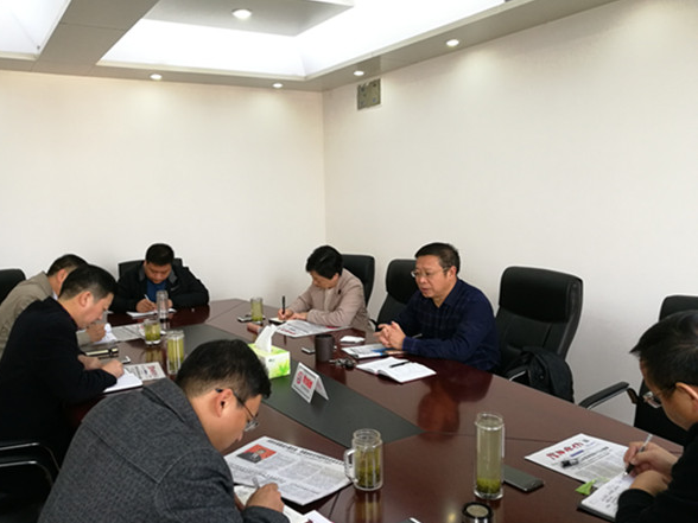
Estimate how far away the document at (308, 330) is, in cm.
338.8
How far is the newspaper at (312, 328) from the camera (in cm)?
338.8
